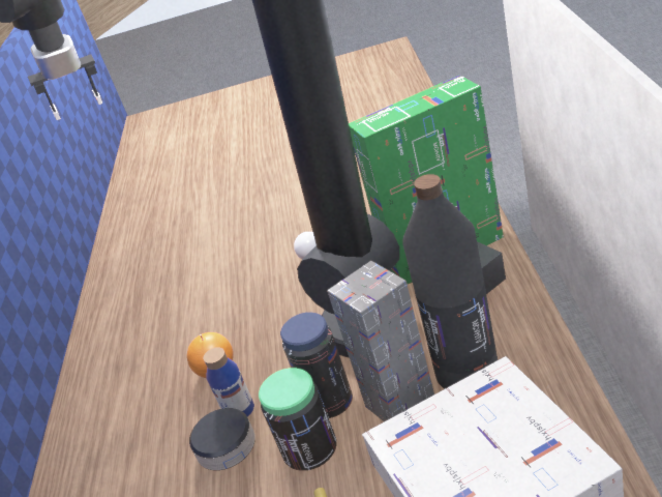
[INFO] deeper of the spot at pixel (381, 192) and the jar seen at (297, 418): spot at pixel (381, 192)
[INFO] Euclidean distance the jar seen at (297, 418) to the box seen at (382, 340) (metres): 0.140
[INFO] depth of the can seen at (221, 439) (metres): 1.039
[INFO] the can seen at (221, 439) → the spot at pixel (231, 373) length (metres): 0.089
